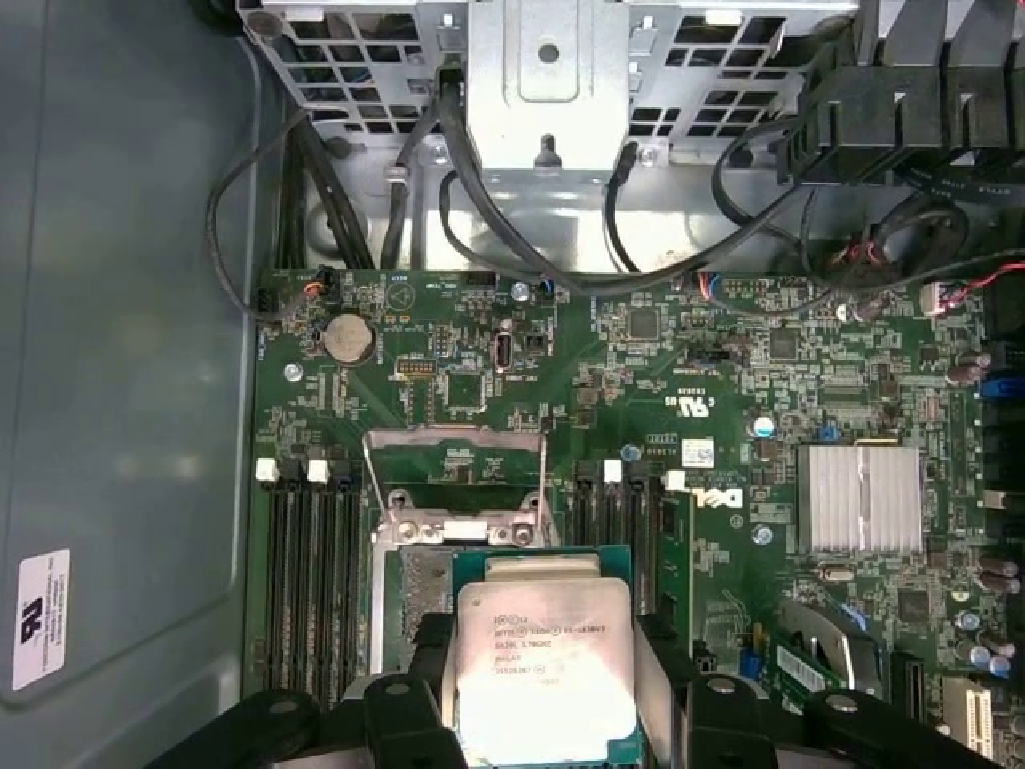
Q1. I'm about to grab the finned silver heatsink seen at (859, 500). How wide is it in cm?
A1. roughly 4.6 centimetres

